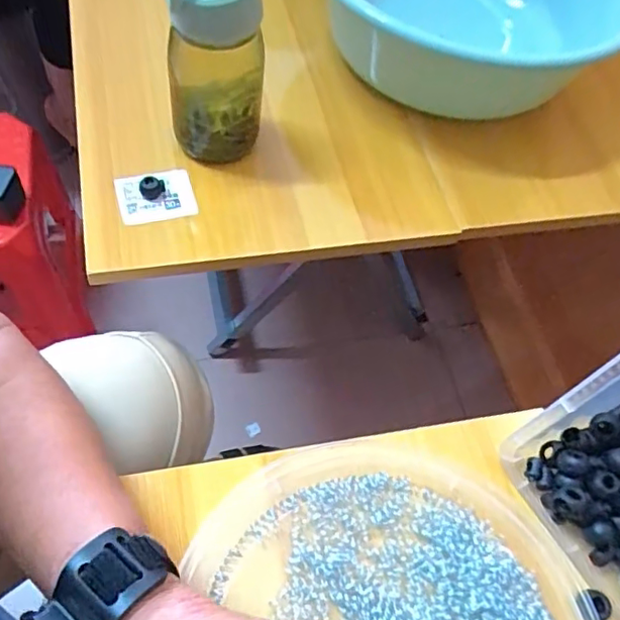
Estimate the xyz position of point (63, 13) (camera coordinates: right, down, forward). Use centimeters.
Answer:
(-30.3, -35.9, 71.9)

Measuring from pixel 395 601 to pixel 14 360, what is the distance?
0.821ft

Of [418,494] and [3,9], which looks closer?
[418,494]

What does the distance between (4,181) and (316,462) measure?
0.525 m

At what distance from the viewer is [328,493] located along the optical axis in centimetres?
34.9

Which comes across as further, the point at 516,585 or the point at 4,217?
the point at 4,217

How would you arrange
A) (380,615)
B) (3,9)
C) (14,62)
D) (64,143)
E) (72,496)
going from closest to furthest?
(72,496), (380,615), (3,9), (14,62), (64,143)

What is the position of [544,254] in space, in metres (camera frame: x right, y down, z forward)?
(0.361, -0.081, 0.944)

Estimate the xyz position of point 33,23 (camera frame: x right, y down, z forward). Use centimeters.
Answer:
(-36.5, -37.3, 76.9)

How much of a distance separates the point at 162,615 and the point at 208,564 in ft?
0.300

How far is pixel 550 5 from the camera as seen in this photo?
1.981 feet

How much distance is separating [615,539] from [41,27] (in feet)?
2.785

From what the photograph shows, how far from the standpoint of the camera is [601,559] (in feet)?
1.135

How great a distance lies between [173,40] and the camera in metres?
0.415

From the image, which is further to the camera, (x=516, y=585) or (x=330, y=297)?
(x=330, y=297)

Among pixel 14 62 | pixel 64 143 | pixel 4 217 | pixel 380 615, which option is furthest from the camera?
pixel 64 143

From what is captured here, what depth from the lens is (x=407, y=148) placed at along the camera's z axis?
589 millimetres

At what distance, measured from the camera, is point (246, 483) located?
13.39 inches

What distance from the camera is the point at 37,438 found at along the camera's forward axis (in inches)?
11.15

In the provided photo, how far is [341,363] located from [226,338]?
22.0 centimetres

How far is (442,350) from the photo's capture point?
1067mm

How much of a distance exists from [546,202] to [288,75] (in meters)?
0.377

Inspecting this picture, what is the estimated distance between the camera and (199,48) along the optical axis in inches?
16.12
